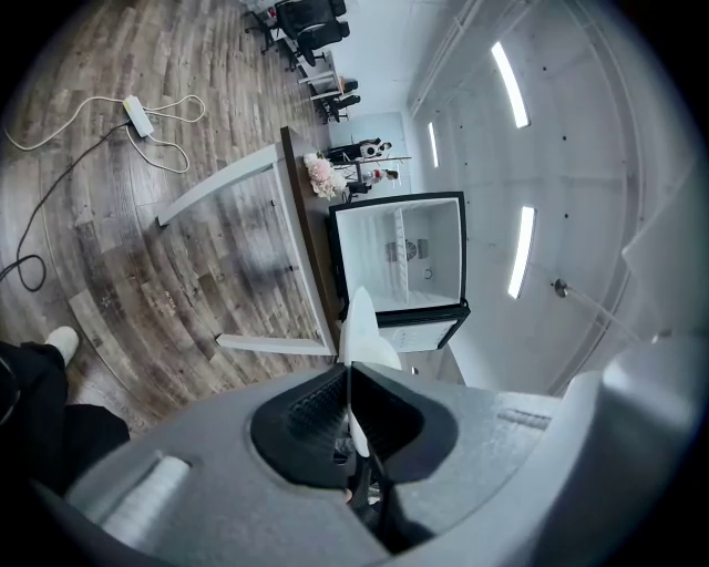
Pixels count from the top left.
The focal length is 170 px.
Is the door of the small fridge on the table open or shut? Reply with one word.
Open
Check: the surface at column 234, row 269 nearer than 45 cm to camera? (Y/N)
N
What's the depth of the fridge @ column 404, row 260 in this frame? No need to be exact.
60 cm
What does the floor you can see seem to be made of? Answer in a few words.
Wood or wood-look planks
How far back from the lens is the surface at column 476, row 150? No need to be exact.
264 cm
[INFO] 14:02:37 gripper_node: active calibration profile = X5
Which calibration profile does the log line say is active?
The active calibration profile is X5.
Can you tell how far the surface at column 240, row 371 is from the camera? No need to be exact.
93 cm
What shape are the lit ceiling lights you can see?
They are long, narrow rectangles.
